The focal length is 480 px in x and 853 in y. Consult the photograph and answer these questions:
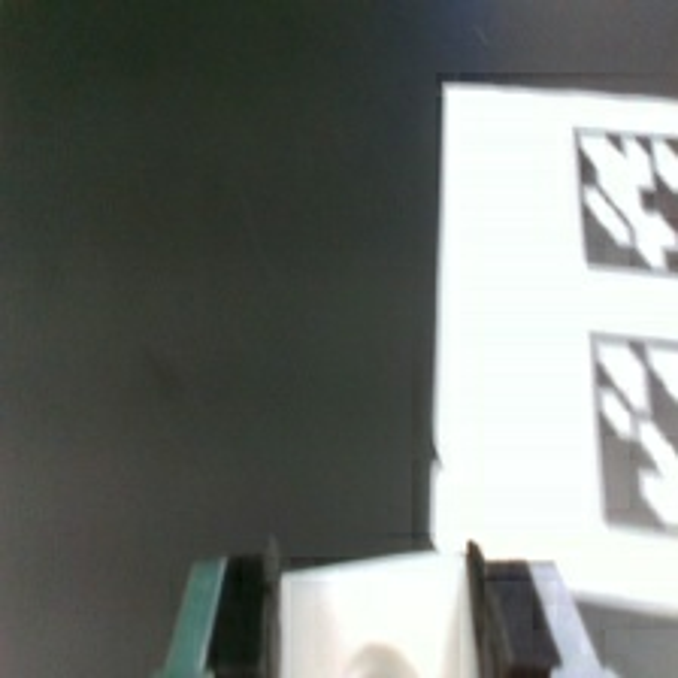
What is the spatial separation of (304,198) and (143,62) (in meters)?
0.099

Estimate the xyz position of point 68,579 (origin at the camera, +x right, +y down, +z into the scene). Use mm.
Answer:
(-92, 46, 161)

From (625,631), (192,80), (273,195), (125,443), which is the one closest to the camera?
(625,631)

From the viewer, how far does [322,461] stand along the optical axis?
0.168 metres

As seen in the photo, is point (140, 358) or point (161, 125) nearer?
point (140, 358)

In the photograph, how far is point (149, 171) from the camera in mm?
215

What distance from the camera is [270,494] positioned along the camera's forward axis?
16.6 centimetres

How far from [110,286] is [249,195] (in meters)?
0.060

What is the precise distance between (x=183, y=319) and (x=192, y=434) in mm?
30

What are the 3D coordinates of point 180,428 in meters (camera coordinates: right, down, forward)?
(-0.060, 0.019, 0.175)

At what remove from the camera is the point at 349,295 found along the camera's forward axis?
0.619ft

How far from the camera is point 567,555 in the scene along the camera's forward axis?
0.154m

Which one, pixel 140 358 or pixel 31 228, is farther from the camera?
pixel 31 228

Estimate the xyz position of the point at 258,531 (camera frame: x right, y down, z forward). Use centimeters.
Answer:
(-2.9, 3.8, 16.2)

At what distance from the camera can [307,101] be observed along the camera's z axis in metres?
0.224

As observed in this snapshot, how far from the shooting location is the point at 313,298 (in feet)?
0.621

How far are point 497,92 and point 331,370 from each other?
0.362 feet

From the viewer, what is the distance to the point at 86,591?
0.522 ft

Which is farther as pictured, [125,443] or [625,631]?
[125,443]

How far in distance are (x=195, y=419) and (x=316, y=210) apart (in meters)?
0.070

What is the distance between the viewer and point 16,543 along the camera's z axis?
165mm

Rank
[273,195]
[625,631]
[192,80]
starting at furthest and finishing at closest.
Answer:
[192,80] > [273,195] > [625,631]

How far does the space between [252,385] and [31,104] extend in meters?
0.151
